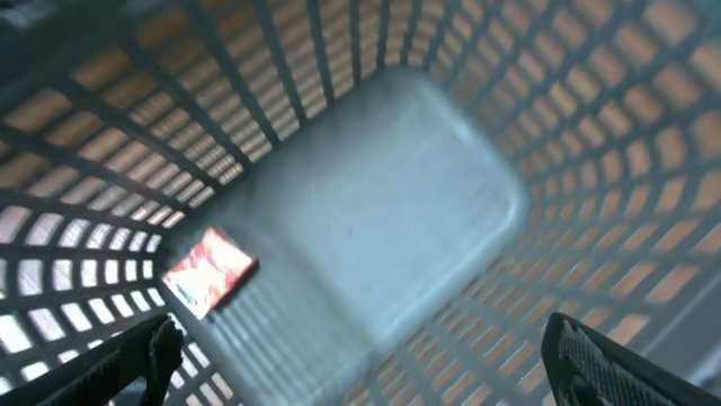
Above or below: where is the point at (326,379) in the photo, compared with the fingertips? below
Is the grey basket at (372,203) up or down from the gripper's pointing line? down
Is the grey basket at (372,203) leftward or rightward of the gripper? right
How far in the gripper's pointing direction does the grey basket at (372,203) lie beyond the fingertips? 274 millimetres
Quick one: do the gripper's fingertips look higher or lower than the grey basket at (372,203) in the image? lower
